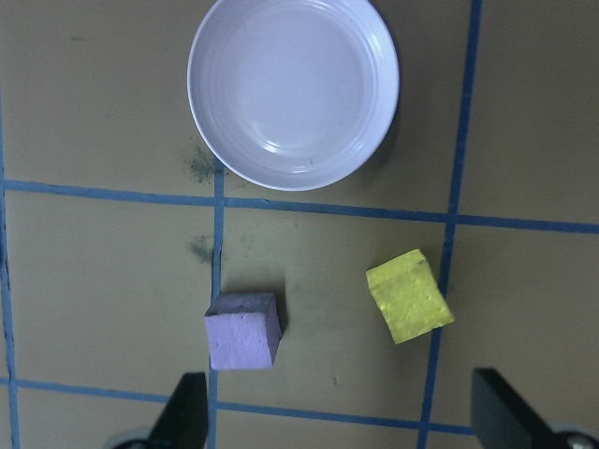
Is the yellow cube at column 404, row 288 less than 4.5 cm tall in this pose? No.
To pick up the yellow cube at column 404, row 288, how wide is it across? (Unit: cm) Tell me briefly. 5.6 cm, roughly.
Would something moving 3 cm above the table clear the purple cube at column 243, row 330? No.
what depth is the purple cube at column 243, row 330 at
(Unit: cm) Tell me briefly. I'd estimate 41.5 cm.
